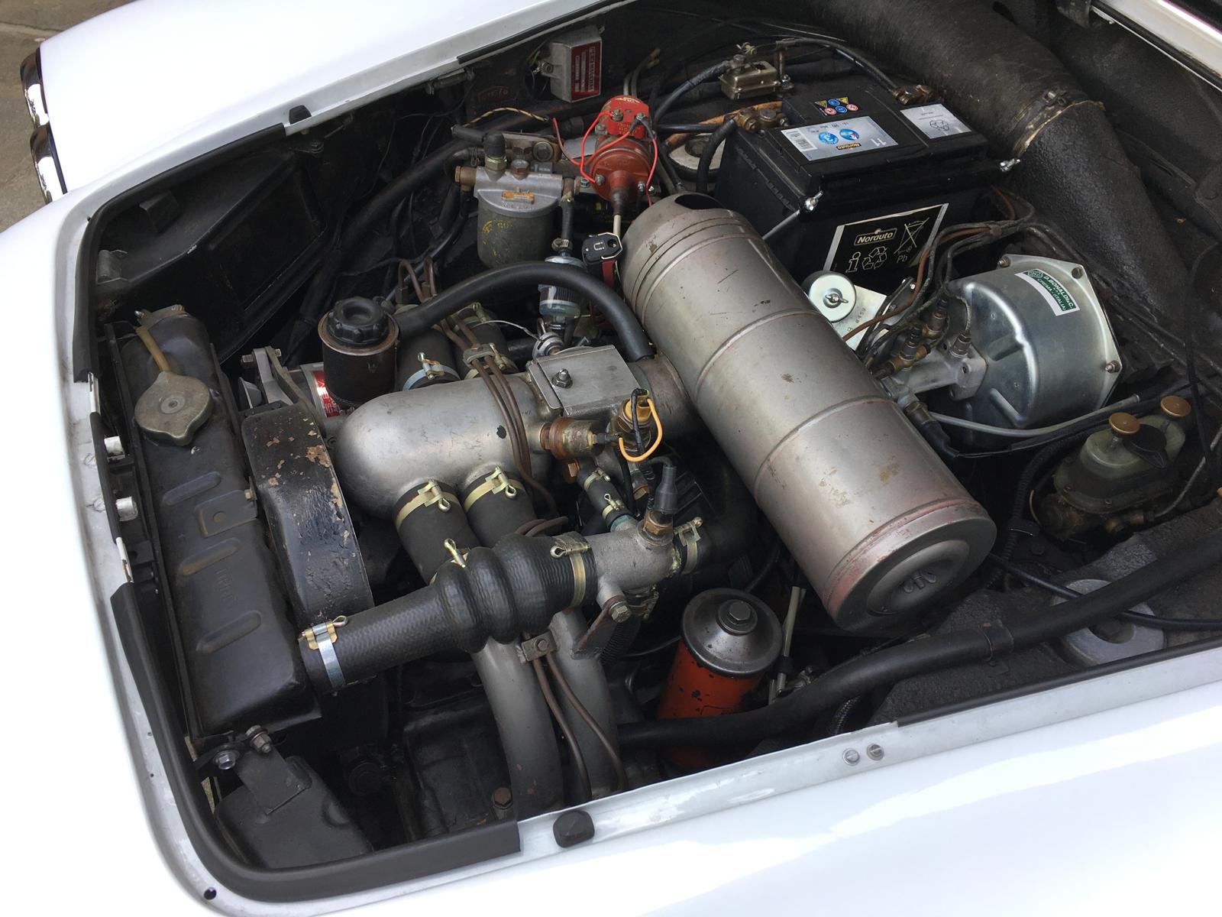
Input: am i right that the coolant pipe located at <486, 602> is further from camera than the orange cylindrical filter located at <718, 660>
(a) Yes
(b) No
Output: b
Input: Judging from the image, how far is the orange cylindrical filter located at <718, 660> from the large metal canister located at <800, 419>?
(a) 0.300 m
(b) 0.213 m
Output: b
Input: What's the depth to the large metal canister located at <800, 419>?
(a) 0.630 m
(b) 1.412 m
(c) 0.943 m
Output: c
